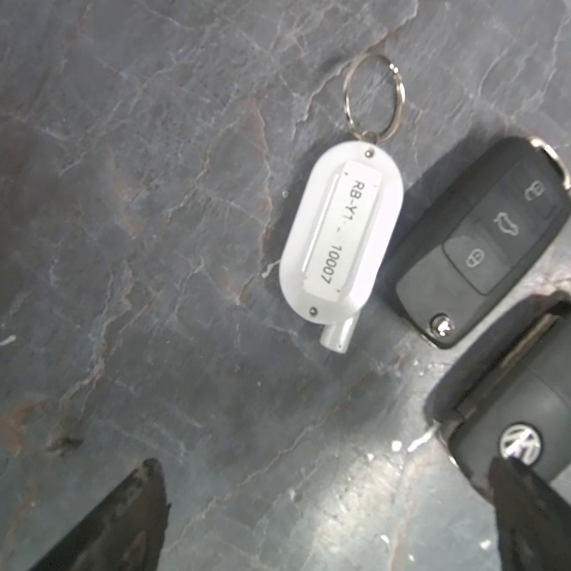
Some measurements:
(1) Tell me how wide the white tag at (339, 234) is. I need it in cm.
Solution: roughly 3.0 cm
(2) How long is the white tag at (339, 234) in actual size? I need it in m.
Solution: roughly 0.055 m
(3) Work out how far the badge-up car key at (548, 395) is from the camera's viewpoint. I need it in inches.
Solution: roughly 4.8 in
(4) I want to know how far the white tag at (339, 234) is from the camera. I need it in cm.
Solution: roughly 12.2 cm
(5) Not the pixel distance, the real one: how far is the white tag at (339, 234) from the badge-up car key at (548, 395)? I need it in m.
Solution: roughly 0.078 m
